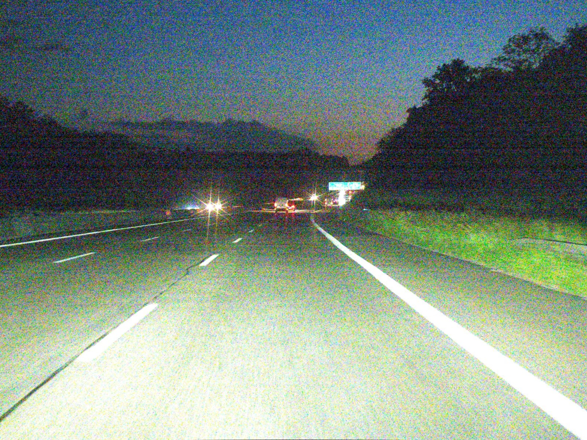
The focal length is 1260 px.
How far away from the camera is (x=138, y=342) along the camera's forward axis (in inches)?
525

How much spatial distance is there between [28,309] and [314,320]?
3.98 metres

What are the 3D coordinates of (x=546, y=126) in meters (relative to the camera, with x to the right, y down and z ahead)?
(9.77, -3.59, 48.54)

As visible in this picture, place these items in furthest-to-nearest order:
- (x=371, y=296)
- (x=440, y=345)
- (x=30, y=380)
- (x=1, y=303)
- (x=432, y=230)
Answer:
(x=432, y=230)
(x=371, y=296)
(x=1, y=303)
(x=440, y=345)
(x=30, y=380)

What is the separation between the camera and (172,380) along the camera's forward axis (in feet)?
34.8

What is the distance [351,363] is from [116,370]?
2.25 m

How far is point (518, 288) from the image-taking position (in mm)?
22680

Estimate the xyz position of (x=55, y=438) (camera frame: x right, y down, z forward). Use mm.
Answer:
(-1513, 1378, 7989)

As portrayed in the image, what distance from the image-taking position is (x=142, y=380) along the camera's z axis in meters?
10.6

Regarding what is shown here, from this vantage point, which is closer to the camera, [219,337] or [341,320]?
[219,337]

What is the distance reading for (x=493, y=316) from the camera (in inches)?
677

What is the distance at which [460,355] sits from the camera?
12696mm

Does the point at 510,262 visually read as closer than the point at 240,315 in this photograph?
No

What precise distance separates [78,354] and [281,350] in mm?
2063

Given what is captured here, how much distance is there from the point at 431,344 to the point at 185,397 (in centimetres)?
455

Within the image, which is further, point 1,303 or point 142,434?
point 1,303

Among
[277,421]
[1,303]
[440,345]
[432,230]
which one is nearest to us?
[277,421]

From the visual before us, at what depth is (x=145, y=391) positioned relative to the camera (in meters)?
9.90

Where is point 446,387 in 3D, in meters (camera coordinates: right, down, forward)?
(1.28, 1.39, 10.53)

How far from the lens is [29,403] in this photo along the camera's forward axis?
9.47m

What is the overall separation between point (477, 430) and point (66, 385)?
3543mm

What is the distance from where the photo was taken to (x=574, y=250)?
2285 cm

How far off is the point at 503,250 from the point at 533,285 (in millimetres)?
6931
